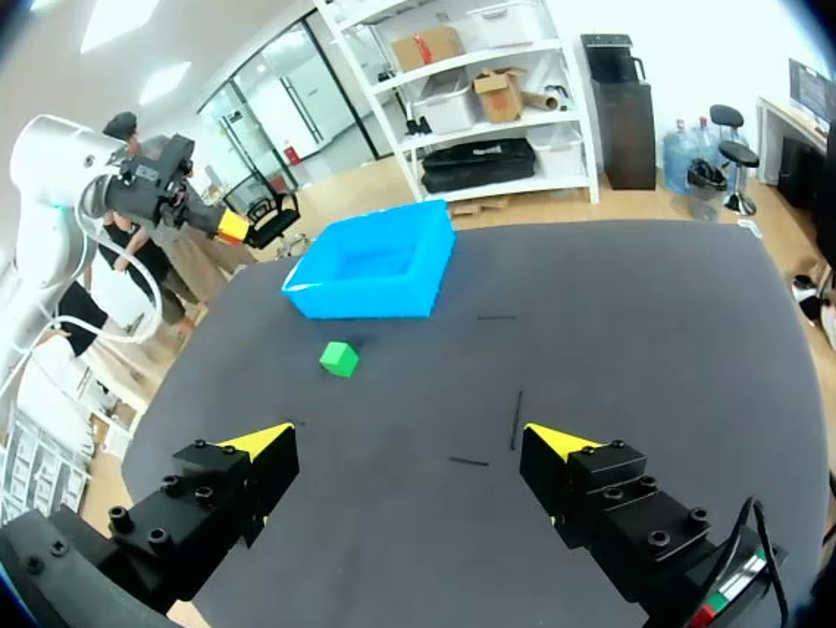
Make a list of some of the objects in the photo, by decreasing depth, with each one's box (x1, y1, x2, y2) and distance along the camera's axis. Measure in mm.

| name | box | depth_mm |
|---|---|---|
| black case | [422, 138, 536, 193] | 1613 |
| white metal shelf | [425, 175, 591, 201] | 1577 |
| clear plastic storage box | [413, 69, 480, 134] | 1288 |
| white metal shelf | [398, 107, 579, 153] | 1248 |
| cardboard box | [473, 68, 523, 124] | 1182 |
| blue plastic bin | [282, 200, 455, 319] | 499 |
| green cube | [320, 341, 358, 378] | 359 |

